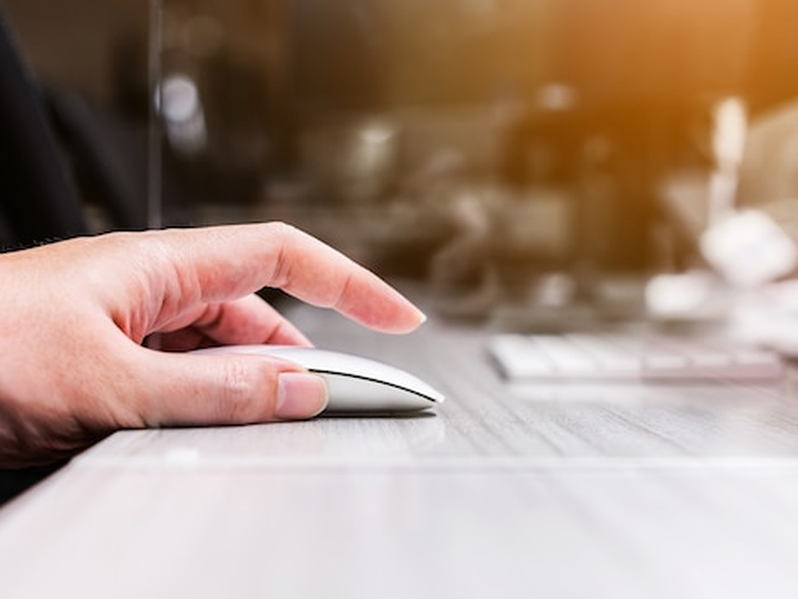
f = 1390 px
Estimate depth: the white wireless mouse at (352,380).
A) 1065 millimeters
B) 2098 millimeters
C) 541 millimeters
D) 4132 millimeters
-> C
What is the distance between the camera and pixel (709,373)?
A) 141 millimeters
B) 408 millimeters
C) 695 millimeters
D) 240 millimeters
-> C
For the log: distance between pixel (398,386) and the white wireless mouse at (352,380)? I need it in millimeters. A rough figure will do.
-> 19 millimeters.
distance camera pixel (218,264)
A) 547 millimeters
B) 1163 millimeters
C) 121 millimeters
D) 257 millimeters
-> A
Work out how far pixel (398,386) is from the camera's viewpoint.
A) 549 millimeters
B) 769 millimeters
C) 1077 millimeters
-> A
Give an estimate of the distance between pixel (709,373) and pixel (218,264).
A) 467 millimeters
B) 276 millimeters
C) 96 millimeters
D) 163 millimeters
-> B
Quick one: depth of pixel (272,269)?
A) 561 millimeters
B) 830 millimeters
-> A
